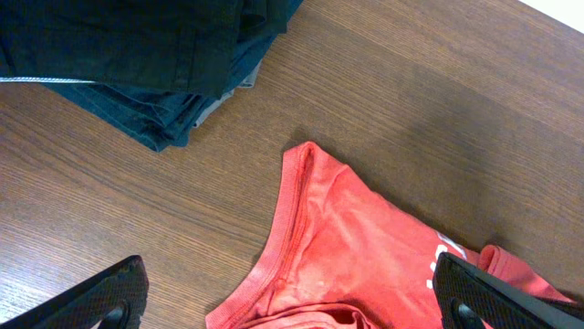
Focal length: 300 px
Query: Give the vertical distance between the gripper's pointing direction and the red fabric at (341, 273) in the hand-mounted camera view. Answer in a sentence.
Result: Jog 6.2 in down.
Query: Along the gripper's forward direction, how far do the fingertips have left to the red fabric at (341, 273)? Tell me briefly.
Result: Around 5.9 in to go.
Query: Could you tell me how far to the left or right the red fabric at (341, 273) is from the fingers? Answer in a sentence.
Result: I'd say 2.0 in to the right.
